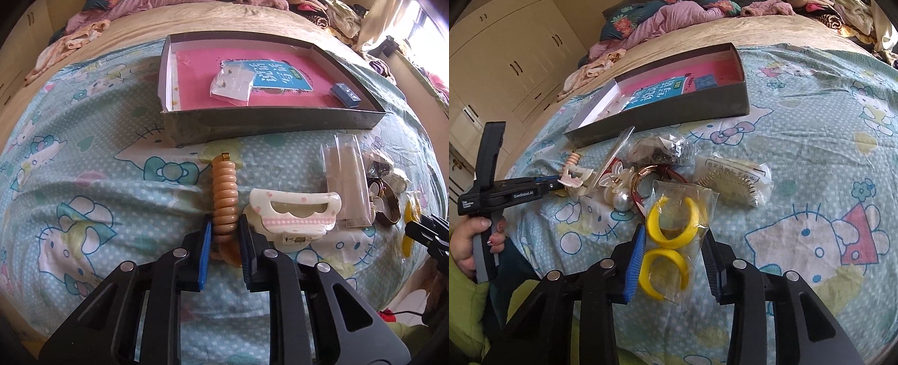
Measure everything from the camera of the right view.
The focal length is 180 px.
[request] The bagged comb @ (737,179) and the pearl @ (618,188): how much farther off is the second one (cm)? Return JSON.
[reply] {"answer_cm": 4}
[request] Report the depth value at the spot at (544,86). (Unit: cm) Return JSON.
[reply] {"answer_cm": 167}
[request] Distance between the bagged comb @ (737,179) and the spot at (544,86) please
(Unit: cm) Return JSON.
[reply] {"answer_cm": 263}
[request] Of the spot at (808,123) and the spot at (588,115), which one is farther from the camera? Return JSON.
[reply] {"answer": "spot at (588,115)"}
